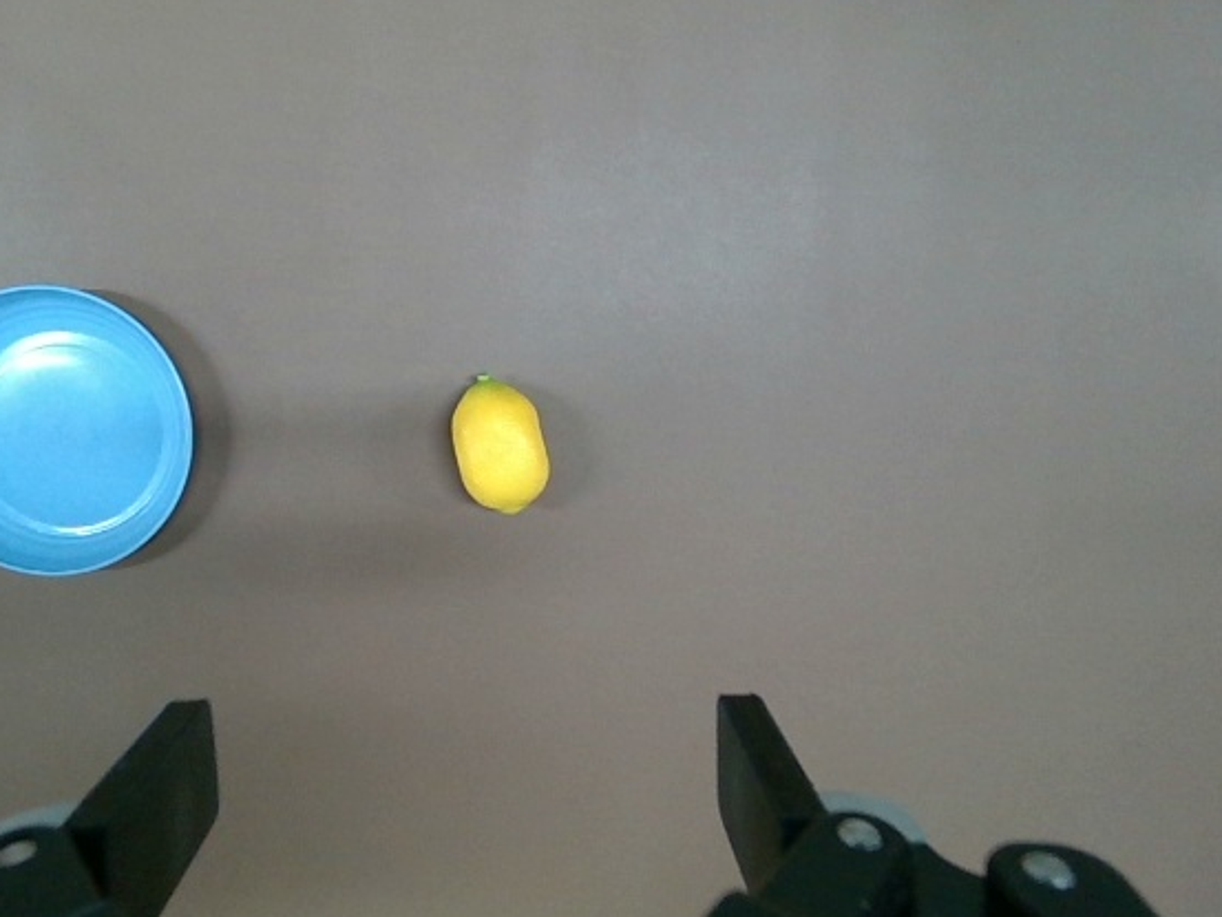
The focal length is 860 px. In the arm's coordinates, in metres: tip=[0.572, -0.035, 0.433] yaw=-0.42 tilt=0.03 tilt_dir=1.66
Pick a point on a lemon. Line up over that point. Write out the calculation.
Lemon: pixel (502, 458)
Where the gripper would land: (512, 439)
Offset right in the image: about -0.006 m
Offset up in the image: about -0.013 m
Image right, in the arm's axes = (cos(yaw), sin(yaw)) = (cos(-0.42), sin(-0.42)) = (0.913, -0.408)
Image up, in the arm's axes = (-sin(yaw), cos(yaw)) = (0.408, 0.913)
Move = offset right * image right + offset up * image up = -0.006 * (0.913, -0.408) + (-0.013) * (0.408, 0.913) = (-0.011, -0.009) m
Target = tip + move = (0.572, -0.035) + (-0.011, -0.009) = (0.561, -0.044) m
Distance to move = sqrt((-0.011)^2 + (-0.009)^2) = 0.014 m
Lined up before the move (within 0.02 m)? 0.014 < 0.02, so yes
